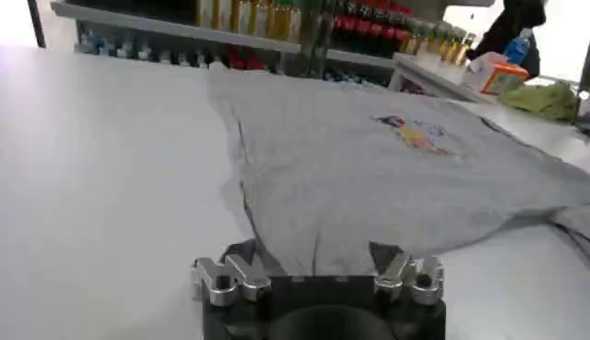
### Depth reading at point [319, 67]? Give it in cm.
Looks like 128.6 cm.

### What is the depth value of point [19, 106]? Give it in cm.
Around 32.1 cm.

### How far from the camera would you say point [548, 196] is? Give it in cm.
41.1 cm from the camera.

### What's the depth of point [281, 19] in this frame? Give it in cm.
Approximately 125.8 cm.

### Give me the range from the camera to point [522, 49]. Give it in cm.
109.6 cm, roughly.

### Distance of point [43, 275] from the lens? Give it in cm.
It's about 17.6 cm away.

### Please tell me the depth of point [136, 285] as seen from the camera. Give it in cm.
18.3 cm or so.

